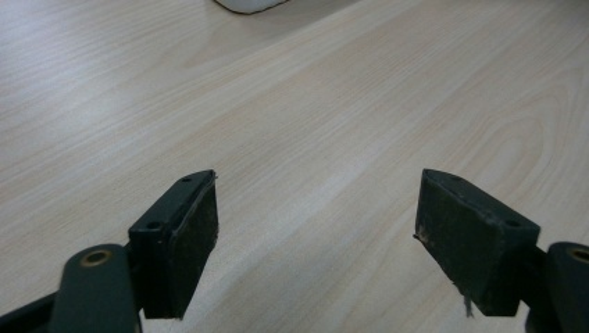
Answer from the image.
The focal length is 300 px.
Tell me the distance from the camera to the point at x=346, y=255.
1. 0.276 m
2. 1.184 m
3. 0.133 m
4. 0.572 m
3. 0.133 m
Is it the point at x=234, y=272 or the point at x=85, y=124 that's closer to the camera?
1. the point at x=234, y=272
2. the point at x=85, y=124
1. the point at x=234, y=272
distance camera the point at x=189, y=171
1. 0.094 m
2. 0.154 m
2. 0.154 m
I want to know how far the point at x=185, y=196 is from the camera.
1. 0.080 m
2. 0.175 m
1. 0.080 m
